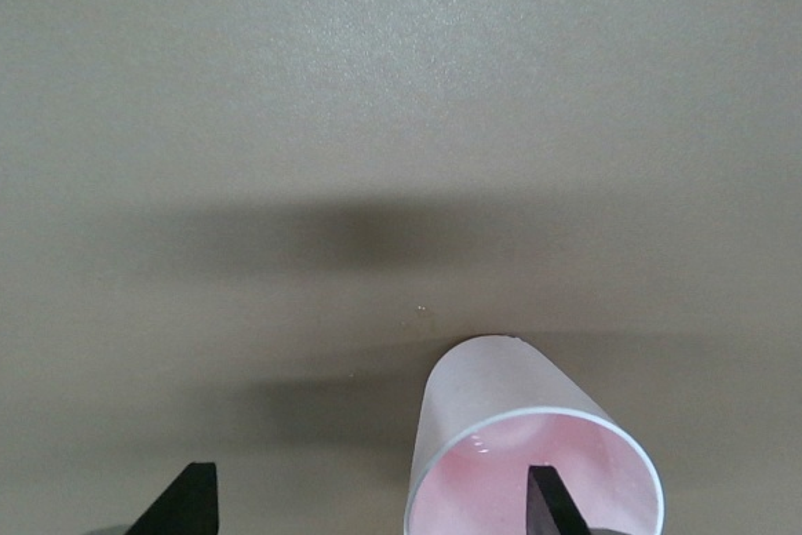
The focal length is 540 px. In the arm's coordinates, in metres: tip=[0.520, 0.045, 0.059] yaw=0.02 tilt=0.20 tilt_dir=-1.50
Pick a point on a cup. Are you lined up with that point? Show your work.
Cup: pixel (500, 410)
Going straight down, the gripper lands at: (382, 376)
Offset right in the picture ≈ 0.037 m
Offset up in the picture ≈ 0.027 m (as if seen from straight overhead; perspective puts the point's pixel below the landing spot)
Picture right, in the arm's axes = (cos(yaw), sin(yaw)) = (cos(0.02), sin(0.02)) = (1.000, 0.020)
Picture up, in the arm's axes = (-sin(yaw), cos(yaw)) = (-0.020, 1.000)
Move = offset right × picture right + offset up × picture up = 0.037 × (1.000, 0.020) + 0.027 × (-0.020, 1.000) = (0.036, 0.028) m
Goal = tip + move = (0.520, 0.045) + (0.036, 0.028) = (0.556, 0.073) m
Distance to move = √(0.036² + 0.028²) = 0.046 m
Lined up (within 0.02 m)? 0.046 ≥ 0.02, so no
